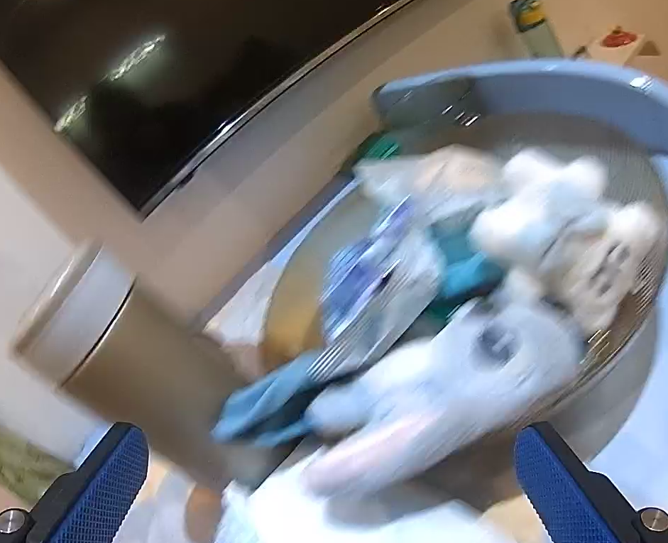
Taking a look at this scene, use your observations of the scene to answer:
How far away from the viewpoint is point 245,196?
1.896 feet

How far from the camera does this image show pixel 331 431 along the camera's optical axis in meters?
0.199

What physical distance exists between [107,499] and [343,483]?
0.310ft

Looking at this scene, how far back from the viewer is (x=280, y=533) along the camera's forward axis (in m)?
0.174

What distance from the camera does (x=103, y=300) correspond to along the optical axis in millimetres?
170

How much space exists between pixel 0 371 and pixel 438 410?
584 mm

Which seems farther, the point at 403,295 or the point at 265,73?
the point at 265,73

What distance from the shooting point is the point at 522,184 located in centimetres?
21.0

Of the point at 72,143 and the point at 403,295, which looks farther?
the point at 72,143

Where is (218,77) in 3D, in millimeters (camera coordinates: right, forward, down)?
(-121, 425, -209)

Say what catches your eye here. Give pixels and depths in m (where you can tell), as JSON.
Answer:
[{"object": "blue-patterned packet", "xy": [365, 279], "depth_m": 0.200}, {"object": "big eye", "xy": [498, 342], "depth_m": 0.167}, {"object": "white fluffy toy", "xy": [557, 208], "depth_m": 0.194}, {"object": "round ribbed bowl", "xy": [617, 335]}, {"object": "teal cloth", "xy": [266, 407], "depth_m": 0.199}, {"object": "beige flask", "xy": [131, 343], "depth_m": 0.177}]

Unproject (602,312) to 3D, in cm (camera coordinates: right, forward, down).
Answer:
(14.1, 19.9, 1.9)

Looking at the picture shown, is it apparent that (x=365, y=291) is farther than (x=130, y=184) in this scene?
No

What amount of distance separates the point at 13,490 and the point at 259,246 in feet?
1.663

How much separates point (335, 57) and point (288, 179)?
0.195 meters

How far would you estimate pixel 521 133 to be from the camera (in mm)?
310

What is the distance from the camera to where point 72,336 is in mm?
159

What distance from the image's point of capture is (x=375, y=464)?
0.485ft
